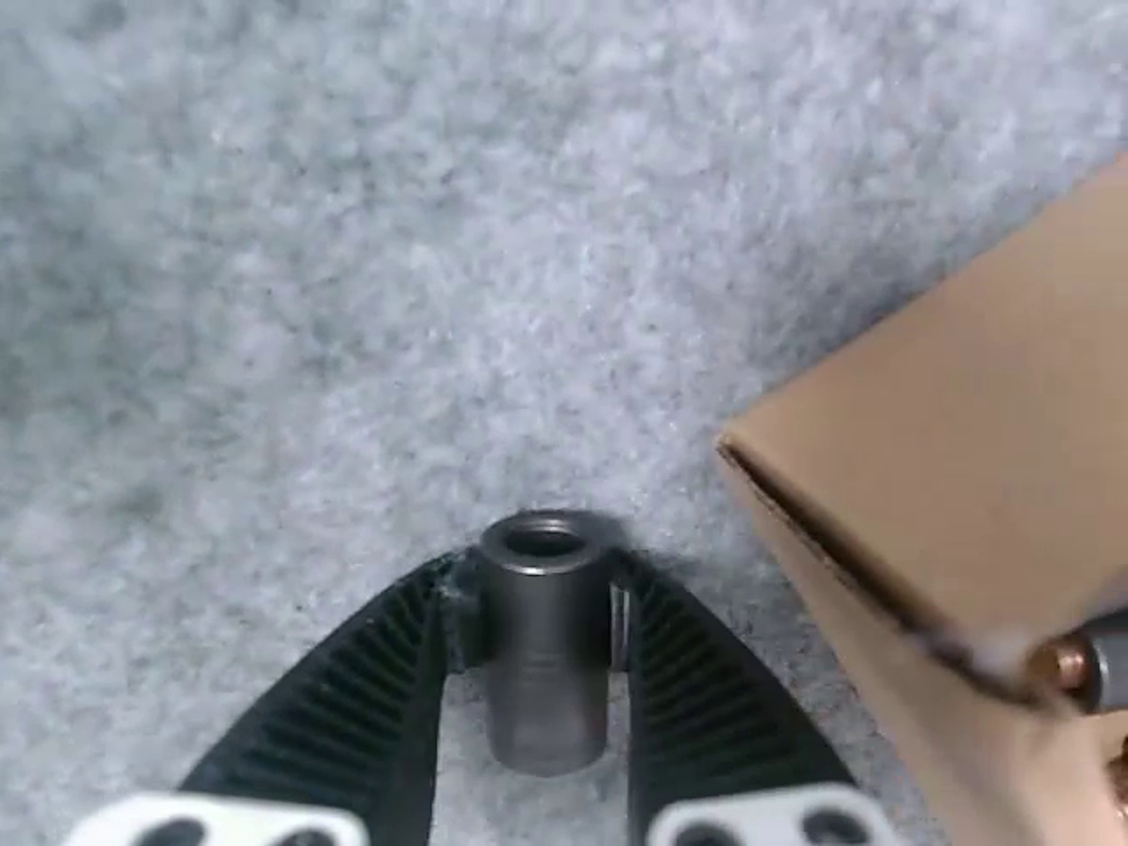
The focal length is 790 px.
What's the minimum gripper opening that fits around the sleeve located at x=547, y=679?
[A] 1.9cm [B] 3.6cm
[A] 1.9cm

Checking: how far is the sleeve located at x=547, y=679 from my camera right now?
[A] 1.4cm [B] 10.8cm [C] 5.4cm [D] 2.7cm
[B] 10.8cm

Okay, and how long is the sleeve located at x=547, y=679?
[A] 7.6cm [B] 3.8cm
[B] 3.8cm

